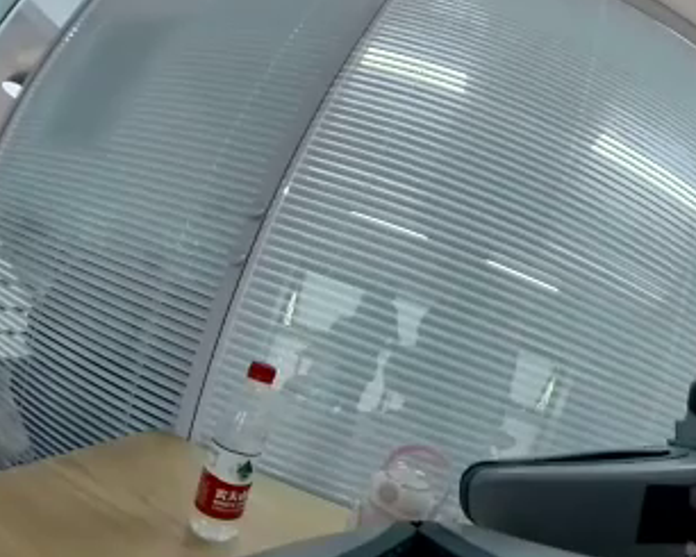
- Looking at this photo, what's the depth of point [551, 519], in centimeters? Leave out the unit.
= 7.7
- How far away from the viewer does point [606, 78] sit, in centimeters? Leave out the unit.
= 69.4
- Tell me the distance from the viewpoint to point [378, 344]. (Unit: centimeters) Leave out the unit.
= 61.8
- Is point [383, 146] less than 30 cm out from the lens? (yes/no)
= no
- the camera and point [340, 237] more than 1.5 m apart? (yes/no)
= no
